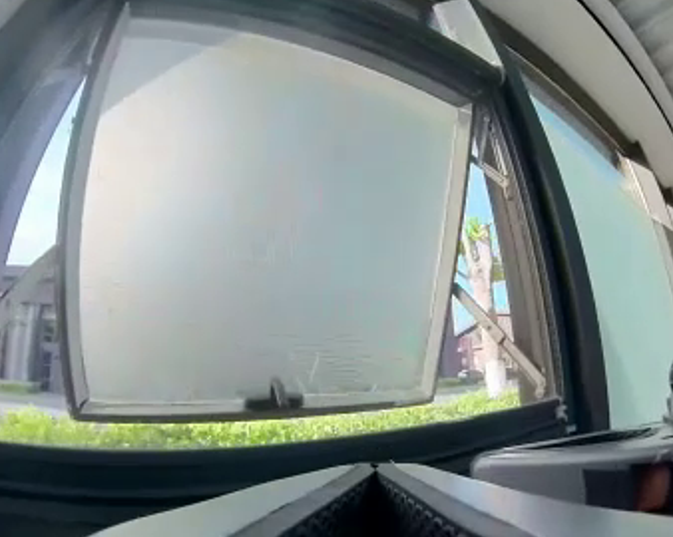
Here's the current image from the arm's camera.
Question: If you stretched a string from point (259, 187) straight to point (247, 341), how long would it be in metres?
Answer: 0.293

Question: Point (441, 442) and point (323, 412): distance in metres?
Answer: 0.370

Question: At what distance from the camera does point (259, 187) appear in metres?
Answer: 0.569

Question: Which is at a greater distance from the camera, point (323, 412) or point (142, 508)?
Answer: point (323, 412)

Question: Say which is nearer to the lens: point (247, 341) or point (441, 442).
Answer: point (441, 442)

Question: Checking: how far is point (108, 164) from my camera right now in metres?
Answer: 0.474

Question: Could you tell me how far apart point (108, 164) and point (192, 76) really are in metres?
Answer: 0.219

